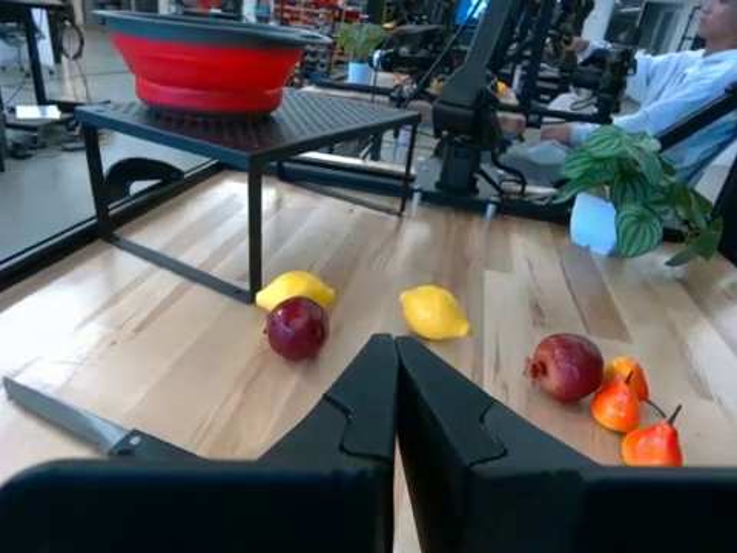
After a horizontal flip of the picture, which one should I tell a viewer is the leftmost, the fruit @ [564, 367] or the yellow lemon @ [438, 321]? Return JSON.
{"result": "the fruit"}
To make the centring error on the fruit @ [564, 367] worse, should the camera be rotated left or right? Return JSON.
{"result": "left"}
